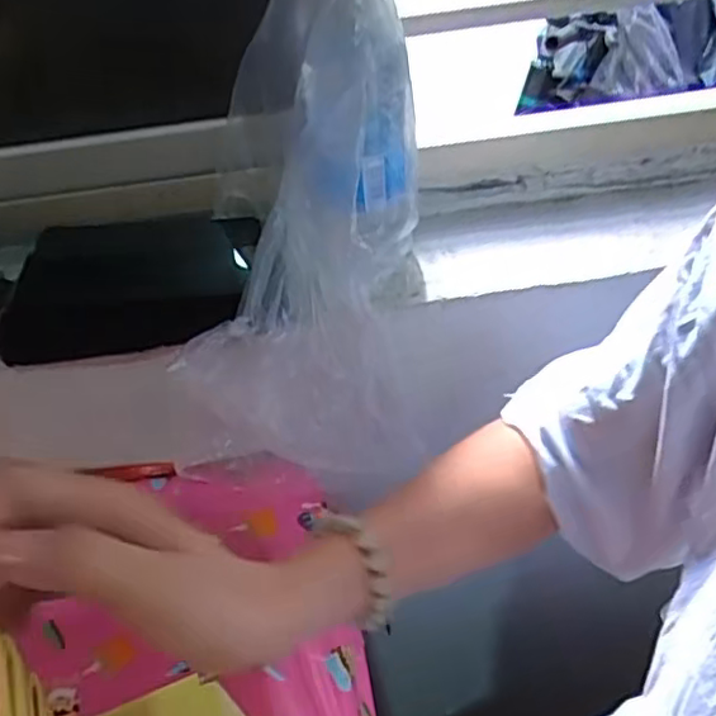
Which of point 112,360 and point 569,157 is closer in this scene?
point 112,360

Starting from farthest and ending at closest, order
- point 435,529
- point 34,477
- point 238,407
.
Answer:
point 238,407 → point 435,529 → point 34,477

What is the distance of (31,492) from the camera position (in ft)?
0.876

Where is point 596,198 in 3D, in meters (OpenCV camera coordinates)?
(0.189, -0.127, 0.601)

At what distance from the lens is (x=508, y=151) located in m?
0.574

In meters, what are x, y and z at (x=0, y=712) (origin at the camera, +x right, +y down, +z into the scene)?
(-0.106, 0.106, 0.222)

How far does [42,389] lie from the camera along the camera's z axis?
54.6cm

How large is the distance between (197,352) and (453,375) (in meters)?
0.193

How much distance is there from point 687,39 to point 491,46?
412 millimetres

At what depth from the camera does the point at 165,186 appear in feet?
1.834

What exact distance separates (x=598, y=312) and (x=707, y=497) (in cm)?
26.5

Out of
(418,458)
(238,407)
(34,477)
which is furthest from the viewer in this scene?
(418,458)

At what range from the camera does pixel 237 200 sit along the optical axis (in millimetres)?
569

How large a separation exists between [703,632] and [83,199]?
1.601 feet

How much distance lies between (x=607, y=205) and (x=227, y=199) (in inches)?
11.65

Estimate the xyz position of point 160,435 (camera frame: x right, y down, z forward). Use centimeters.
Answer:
(-15.6, 6.1, 59.1)

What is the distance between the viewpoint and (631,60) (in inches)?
52.28

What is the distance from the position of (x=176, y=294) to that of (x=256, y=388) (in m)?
0.086

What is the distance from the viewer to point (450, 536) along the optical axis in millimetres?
372

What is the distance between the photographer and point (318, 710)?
0.472 m

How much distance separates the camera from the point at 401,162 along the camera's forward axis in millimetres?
483

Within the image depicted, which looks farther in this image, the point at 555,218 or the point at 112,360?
the point at 555,218

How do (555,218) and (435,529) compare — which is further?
(555,218)
